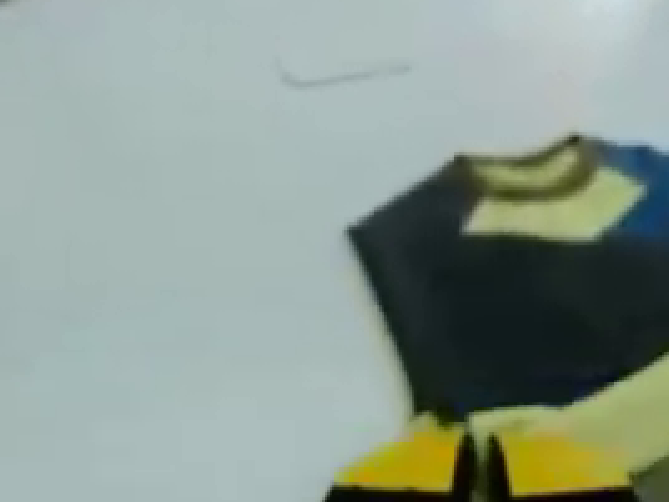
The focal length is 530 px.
Distance from camera to pixel [600, 53] minus distance to pixel [293, 303]: what is it (millimetres)?

206mm

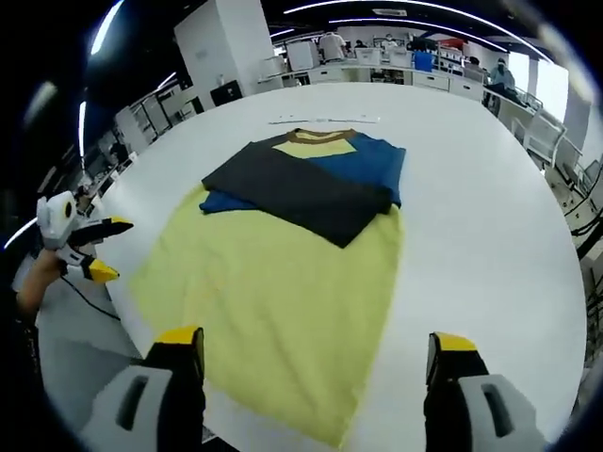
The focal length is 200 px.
Distance from camera to pixel [212, 94] minus distance to pixel [274, 171]: what is it (millimetres)?

1644mm

